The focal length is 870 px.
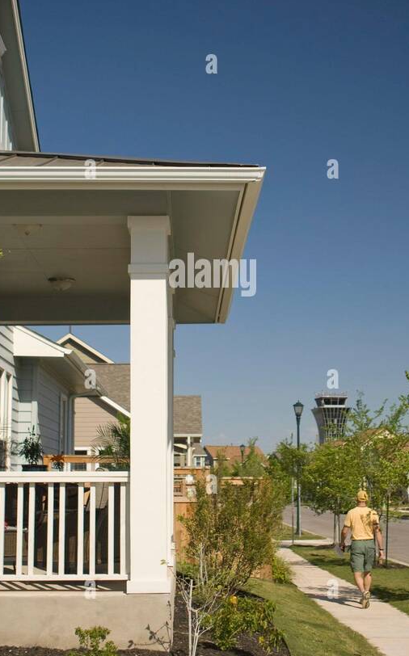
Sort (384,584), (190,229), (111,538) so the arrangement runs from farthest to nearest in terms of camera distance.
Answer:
1. (384,584)
2. (190,229)
3. (111,538)

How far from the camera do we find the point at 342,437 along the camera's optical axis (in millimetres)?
22694

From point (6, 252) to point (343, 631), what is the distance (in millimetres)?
6030

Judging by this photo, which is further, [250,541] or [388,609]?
[388,609]

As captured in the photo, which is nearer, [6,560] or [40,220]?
[40,220]

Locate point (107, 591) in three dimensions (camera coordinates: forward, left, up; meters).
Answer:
(7.21, 0.80, -2.17)

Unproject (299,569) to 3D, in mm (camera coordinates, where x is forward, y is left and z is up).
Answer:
(19361, -2106, -5365)

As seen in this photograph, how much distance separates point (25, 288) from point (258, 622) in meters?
5.44

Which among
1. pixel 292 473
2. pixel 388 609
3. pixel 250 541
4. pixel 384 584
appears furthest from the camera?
pixel 292 473

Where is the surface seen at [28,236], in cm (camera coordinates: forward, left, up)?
(869, 176, 92)

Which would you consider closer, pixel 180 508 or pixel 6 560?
pixel 6 560

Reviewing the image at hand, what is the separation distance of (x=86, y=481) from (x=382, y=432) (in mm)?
14808

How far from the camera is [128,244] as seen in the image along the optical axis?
29.9ft

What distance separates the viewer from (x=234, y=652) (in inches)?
295

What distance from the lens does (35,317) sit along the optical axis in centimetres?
1181

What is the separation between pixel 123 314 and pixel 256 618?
5.10 m

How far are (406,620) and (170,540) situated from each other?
212 inches

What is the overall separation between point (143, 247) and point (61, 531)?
2529mm

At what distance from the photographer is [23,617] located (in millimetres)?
7123

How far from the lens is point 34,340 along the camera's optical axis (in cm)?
1547

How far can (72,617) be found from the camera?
707 cm

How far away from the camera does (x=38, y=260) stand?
980cm

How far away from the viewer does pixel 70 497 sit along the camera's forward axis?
1304 cm
